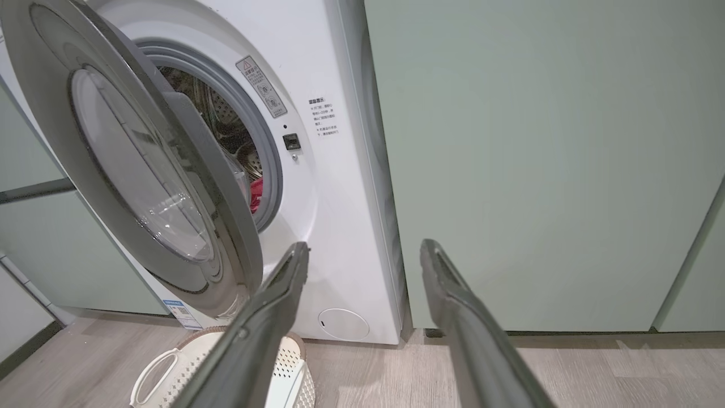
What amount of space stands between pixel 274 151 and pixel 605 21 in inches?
16.85

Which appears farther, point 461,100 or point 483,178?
point 483,178

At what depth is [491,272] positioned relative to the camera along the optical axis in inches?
17.66

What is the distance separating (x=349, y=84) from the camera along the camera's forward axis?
33.7 centimetres

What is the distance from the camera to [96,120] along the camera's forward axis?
43.6cm

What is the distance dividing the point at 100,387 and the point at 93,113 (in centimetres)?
73.3

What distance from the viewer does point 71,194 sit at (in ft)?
1.810

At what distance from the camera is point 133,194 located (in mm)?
512

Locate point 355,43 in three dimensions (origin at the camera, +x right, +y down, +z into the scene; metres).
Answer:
(-0.007, -0.192, 0.318)

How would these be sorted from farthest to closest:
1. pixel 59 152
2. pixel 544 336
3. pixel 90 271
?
pixel 90 271 → pixel 544 336 → pixel 59 152

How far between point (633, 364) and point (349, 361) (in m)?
0.559

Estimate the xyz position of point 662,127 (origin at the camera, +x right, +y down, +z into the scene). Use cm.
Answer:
(35.1, -9.3, 30.0)

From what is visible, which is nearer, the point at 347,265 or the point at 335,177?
the point at 335,177

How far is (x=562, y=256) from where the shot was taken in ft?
1.347

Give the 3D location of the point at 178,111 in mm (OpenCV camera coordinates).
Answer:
(-167, -87, 245)

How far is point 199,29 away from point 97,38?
14.6 centimetres

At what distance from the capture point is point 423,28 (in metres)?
0.293

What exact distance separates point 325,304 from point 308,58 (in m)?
0.450

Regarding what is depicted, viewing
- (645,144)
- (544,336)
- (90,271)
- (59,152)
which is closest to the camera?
(645,144)

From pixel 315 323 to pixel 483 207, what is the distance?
439mm

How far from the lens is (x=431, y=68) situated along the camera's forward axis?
31.2 centimetres

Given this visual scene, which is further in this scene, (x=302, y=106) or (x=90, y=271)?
(x=90, y=271)

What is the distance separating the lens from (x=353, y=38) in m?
0.316
